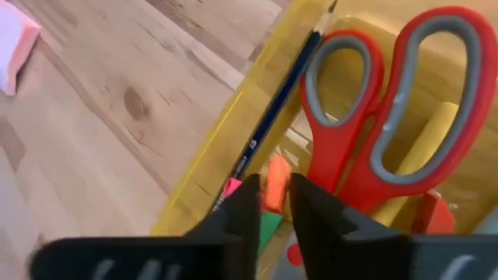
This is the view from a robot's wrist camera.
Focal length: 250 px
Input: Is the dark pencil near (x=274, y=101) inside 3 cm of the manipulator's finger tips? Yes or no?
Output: No
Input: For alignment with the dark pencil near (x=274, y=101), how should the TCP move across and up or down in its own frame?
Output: 0.1 cm right; 2.6 cm up
